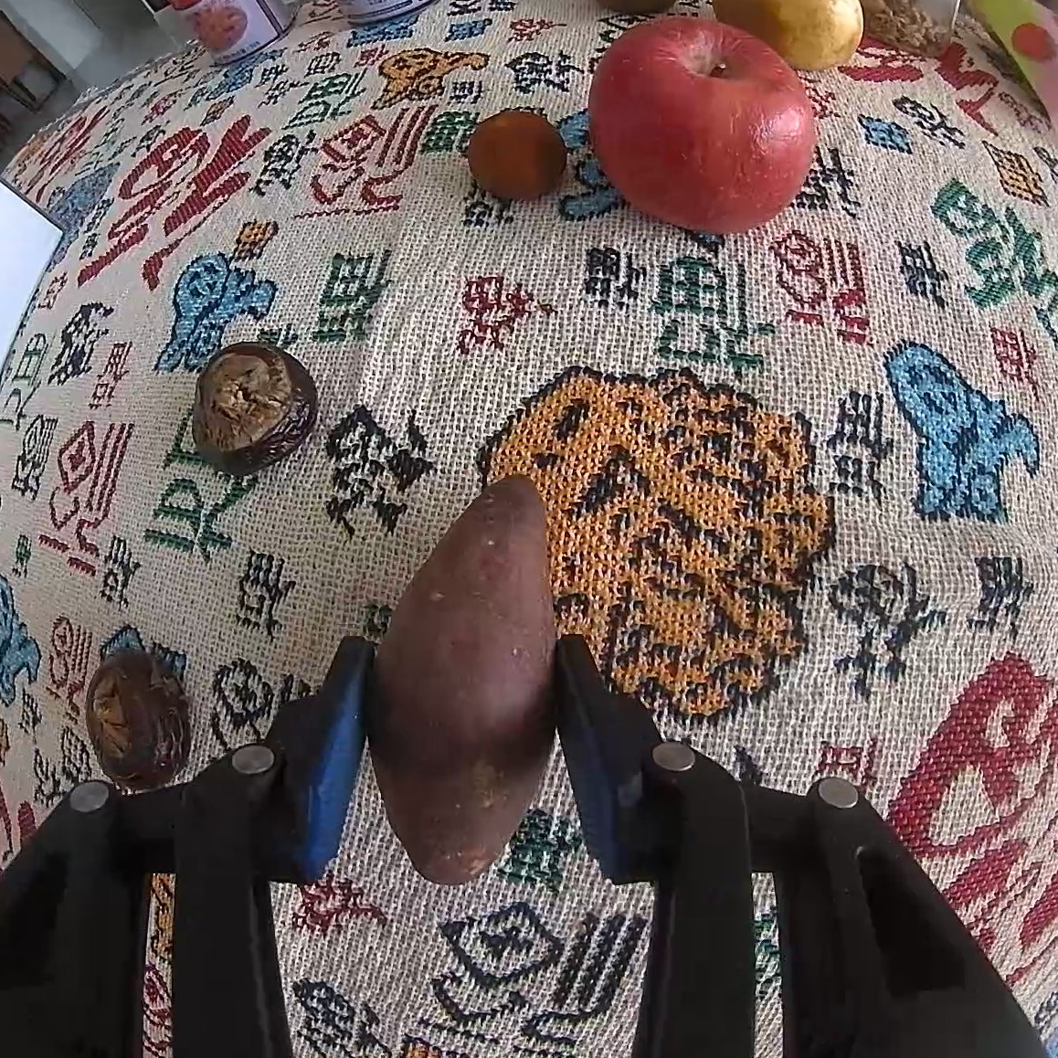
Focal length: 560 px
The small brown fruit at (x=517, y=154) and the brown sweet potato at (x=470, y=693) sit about 15 cm from each other.
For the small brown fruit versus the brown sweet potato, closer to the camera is the brown sweet potato.
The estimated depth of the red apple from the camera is 10 cm.
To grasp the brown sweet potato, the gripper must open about 3 cm.
